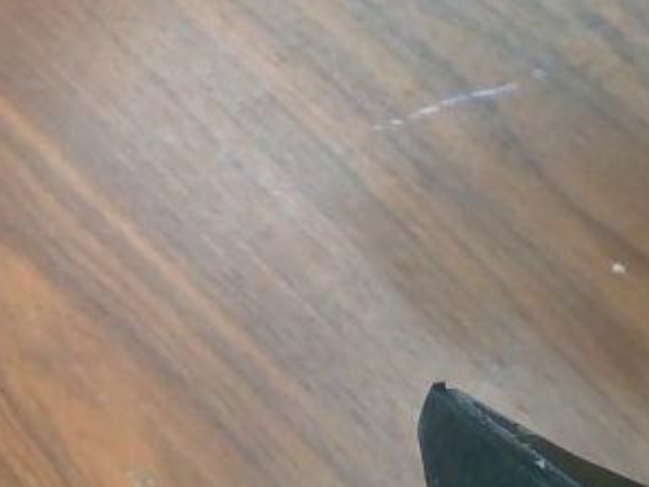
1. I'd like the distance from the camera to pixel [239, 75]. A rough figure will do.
about 257 millimeters
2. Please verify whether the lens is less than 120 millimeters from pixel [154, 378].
nope
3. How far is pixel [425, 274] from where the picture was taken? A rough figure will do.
about 242 millimeters
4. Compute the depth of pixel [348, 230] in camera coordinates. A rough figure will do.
about 249 millimeters
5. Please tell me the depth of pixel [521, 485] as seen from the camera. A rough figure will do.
about 106 millimeters
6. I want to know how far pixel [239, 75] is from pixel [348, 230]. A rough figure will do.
about 57 millimeters
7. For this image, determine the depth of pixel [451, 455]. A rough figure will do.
about 133 millimeters
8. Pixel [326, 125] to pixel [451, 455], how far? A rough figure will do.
about 134 millimeters
